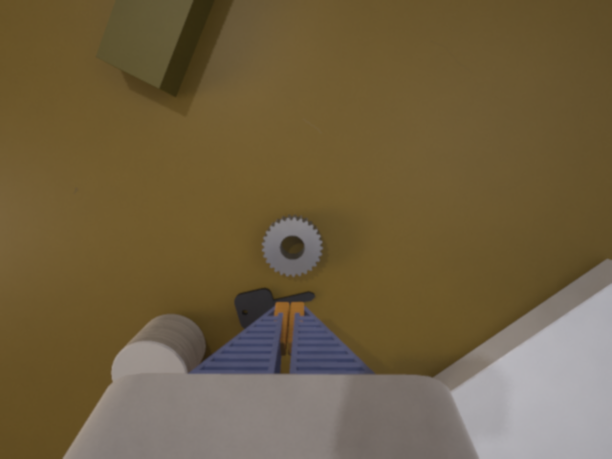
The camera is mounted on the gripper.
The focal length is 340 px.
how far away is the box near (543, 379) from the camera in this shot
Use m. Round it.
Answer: 0.22
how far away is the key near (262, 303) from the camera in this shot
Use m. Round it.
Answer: 0.22
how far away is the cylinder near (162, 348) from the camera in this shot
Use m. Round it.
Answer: 0.19
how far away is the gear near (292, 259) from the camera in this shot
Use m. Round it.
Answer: 0.21
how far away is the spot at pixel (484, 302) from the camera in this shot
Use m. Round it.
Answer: 0.23
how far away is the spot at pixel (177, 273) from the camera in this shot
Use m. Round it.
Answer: 0.22
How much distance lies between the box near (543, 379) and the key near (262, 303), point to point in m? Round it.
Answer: 0.18
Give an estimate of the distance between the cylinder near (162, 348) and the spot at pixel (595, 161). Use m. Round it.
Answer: 0.28
